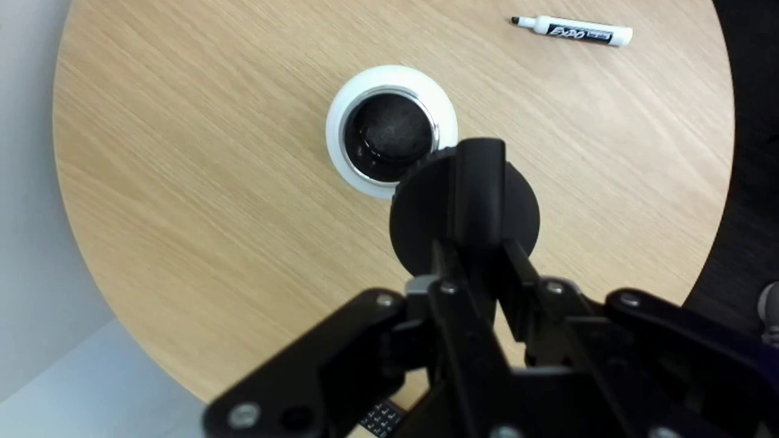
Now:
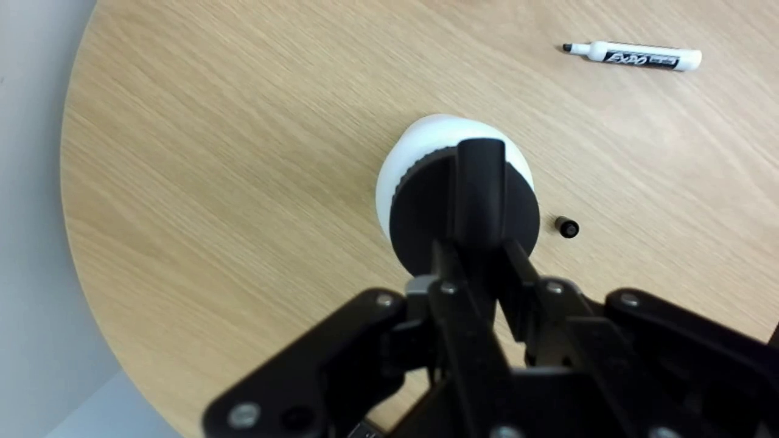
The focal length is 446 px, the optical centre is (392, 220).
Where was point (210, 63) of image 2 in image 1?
[193, 21]
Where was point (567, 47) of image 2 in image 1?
[515, 20]
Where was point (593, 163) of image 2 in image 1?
[537, 127]
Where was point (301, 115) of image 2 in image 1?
[276, 73]
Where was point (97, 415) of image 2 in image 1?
[83, 363]
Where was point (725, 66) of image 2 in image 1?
[655, 43]
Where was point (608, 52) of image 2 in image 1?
[551, 26]
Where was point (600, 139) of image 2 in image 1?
[544, 106]
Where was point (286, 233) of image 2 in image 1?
[260, 182]
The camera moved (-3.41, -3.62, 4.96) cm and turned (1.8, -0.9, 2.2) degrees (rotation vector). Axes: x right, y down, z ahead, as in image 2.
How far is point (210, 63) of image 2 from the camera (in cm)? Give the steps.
Match in image 1: (193, 21)
Lens distortion: small
With the camera's turn undone = (193, 21) rotated by (-1.8, 0.9, -2.2) degrees = (197, 46)
Disparity in y = 46 − 63 = -17 px
Pixels from centre = 46 − 220 = -174 px
Depth = (focal length × move down − pixels from centre × move ahead) / disparity = (446 × (-3.62) − (-174) × 4.96) / (-17) = (-1614.52 − (-863.04)) / (-17) = -751.48 / (-17) = 44.2 cm
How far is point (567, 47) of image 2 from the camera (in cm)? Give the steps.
Match in image 1: (515, 20)
Lens distortion: small
With the camera's turn undone = (515, 20) rotated by (-1.8, 0.9, -2.2) degrees = (513, 31)
Disparity in x = 513 − 567 = -54 px
Pixels from centre = 513 − 392 = 121 px
Depth = (focal length × move right − pixels from centre × move ahead) / disparity = (446 × (-3.41) − 121 × 4.96) / (-54) = (-1520.86 − 600.16) / (-54) = -2121.02 / (-54) = 39.3 cm
